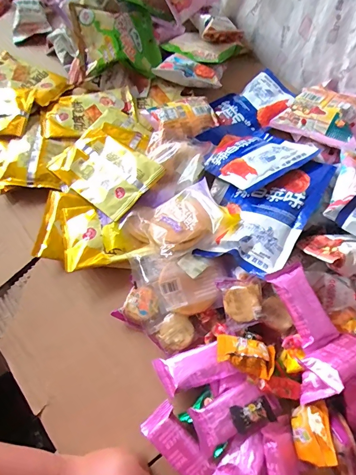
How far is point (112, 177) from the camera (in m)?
0.48
